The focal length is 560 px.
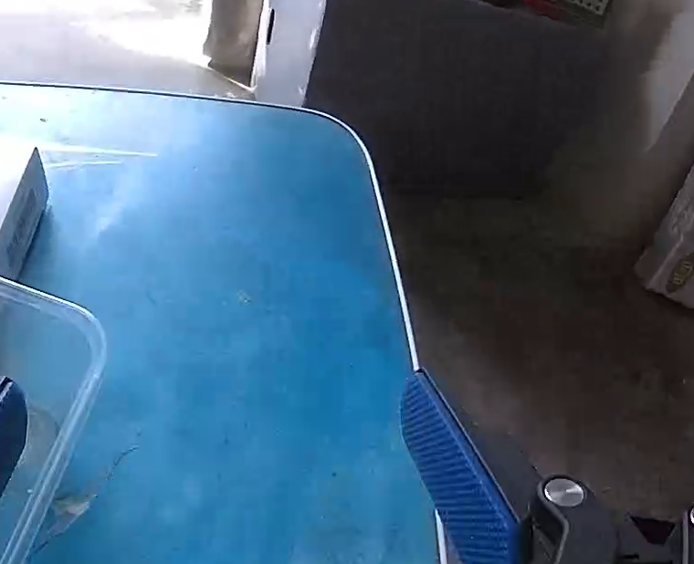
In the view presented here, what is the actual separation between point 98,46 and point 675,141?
1.30m

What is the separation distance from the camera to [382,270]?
0.26 m

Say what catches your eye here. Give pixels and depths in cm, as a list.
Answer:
- ocean-print table (262,273): 23.4 cm

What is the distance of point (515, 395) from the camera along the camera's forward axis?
0.83m

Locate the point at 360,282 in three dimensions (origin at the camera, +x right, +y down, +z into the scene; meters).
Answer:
(0.006, 0.000, 0.247)

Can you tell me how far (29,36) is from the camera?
1.12 m

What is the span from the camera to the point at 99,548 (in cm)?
14.7

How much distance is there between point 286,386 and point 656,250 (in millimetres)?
1106

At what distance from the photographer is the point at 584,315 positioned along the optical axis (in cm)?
99.0

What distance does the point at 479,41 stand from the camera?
0.81m

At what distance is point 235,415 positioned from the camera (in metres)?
0.19

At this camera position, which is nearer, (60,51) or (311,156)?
(311,156)

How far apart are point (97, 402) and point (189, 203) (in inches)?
4.26

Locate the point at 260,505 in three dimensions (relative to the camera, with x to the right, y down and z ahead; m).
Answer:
(-0.025, 0.074, 0.173)

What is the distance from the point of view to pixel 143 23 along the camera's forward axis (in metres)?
1.26

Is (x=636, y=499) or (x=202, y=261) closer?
(x=202, y=261)

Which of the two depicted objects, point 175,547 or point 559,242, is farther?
point 559,242
